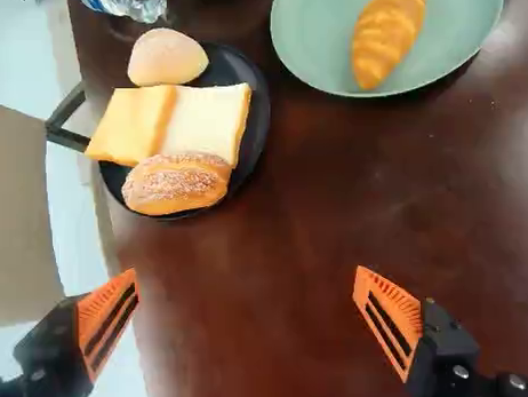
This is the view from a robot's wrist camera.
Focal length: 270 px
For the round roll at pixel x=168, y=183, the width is 6.1 cm.
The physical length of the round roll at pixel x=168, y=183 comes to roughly 12.4 cm.
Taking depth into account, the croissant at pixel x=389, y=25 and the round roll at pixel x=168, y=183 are 28.1 cm apart.
